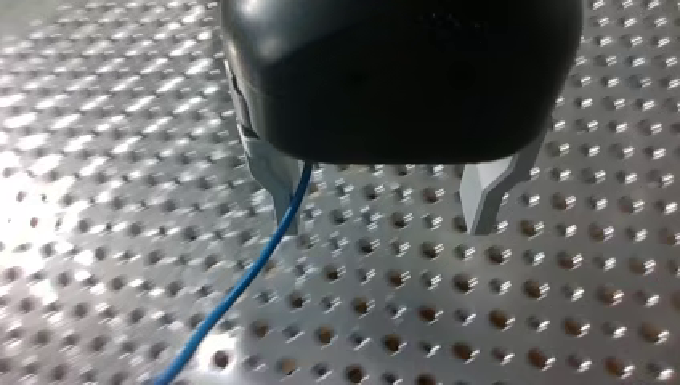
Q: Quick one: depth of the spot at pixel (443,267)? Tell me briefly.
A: Roughly 211 millimeters from the viewpoint.
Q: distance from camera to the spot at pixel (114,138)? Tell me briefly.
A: Maybe 267 millimeters.
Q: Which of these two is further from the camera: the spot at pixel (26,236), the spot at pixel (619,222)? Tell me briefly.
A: The spot at pixel (26,236) is further away.
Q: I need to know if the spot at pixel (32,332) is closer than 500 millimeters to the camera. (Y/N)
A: Y
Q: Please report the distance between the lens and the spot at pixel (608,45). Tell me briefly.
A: Depth: 255 millimeters.
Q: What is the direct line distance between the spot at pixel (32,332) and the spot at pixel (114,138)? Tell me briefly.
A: Approximately 106 millimeters.
